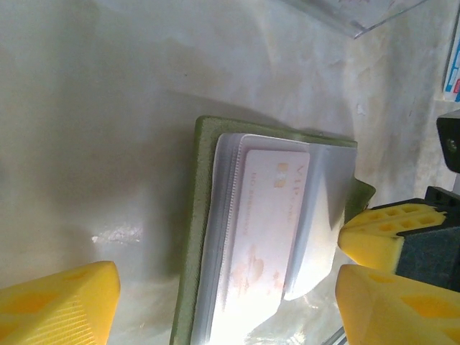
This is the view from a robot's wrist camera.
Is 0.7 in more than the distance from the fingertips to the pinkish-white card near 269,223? No
